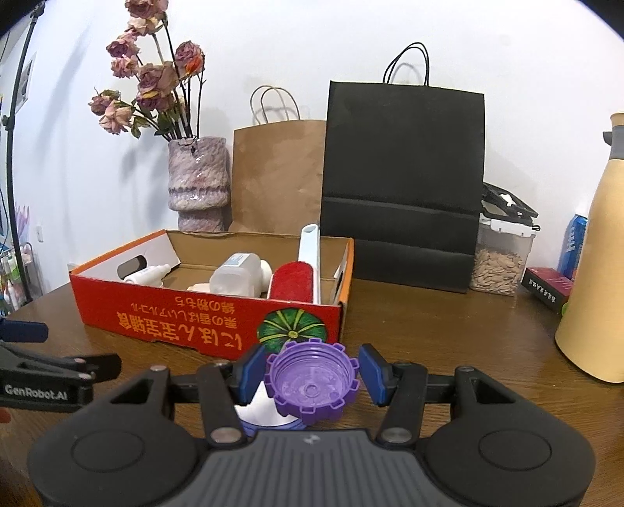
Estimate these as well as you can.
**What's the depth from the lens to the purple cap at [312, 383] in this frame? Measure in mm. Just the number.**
142

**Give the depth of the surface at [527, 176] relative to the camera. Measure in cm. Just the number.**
42.2

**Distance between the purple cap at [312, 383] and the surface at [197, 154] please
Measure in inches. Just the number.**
19.9

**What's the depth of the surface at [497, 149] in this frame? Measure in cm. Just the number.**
42.6

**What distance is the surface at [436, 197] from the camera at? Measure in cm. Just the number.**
39.7

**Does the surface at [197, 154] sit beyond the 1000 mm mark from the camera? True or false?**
False

